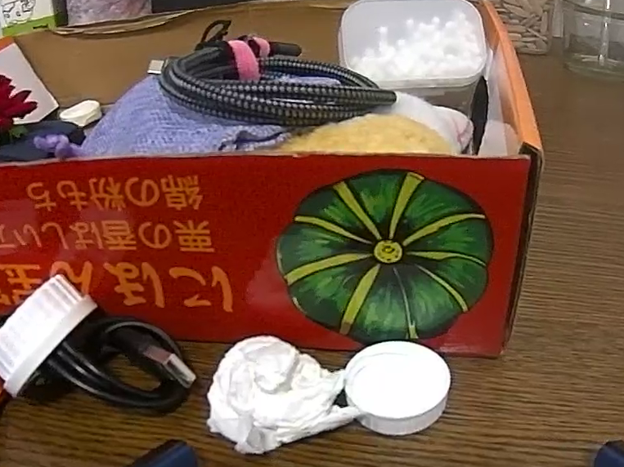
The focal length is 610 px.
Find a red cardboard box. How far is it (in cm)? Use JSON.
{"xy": [134, 251], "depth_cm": 17.1}
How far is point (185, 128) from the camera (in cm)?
19.2
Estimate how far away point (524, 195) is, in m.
0.153
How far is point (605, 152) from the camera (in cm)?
32.6
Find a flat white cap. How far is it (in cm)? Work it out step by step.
Position in the image: (401, 387)
Opposite edges: (344, 387), (449, 391)
Size in pixels = sqrt((449 - 344)**2 + (391 - 387)**2) = 105 px
True size ~ 2.9 cm
Distance from the camera = focal length * true size / size in pixels = 610 * 2.9 / 105 = 16.8 cm
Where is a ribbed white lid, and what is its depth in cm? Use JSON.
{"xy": [40, 322], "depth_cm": 15.5}
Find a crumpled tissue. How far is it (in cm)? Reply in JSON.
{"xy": [274, 391], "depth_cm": 15.7}
